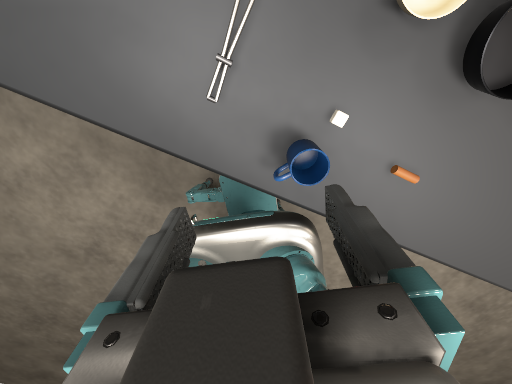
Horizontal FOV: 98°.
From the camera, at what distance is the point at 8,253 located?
174.5 centimetres

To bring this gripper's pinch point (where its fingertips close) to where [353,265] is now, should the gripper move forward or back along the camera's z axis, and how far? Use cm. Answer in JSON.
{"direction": "back", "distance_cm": 4.8}

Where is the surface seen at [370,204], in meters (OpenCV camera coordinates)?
(0.278, 0.030, 0.541)

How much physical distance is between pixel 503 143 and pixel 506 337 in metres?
3.117

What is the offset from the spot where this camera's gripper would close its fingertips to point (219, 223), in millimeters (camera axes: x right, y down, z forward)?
(-103, 74, 470)

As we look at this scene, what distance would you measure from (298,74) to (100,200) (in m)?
1.611

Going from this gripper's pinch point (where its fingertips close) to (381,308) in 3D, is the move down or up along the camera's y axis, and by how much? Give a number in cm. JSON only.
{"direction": "down", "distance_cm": 1.7}

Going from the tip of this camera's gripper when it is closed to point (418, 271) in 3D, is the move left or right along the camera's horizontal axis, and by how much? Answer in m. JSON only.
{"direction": "right", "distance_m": 0.056}

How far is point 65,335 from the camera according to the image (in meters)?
2.257

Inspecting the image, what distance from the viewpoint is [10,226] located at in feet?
5.326

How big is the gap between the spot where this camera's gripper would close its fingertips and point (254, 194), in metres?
1.036

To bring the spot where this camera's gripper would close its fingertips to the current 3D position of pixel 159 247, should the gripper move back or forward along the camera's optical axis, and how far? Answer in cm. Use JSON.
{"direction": "back", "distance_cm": 3.9}

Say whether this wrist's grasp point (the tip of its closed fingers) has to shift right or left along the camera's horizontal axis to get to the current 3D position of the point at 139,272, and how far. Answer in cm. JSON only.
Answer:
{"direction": "left", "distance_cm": 5.4}

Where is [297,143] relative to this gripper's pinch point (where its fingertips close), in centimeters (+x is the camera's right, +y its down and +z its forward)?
(8.3, -11.2, 29.0)

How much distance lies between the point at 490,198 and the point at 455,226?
9.6cm

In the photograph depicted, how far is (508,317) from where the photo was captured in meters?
2.107

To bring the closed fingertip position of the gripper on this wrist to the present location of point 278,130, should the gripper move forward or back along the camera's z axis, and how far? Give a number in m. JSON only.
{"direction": "forward", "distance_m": 0.302}

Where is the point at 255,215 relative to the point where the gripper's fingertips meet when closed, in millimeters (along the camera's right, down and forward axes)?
(-2, 51, 472)

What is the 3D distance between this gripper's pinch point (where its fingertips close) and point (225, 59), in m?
0.340

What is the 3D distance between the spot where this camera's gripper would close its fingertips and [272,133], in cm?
33.5
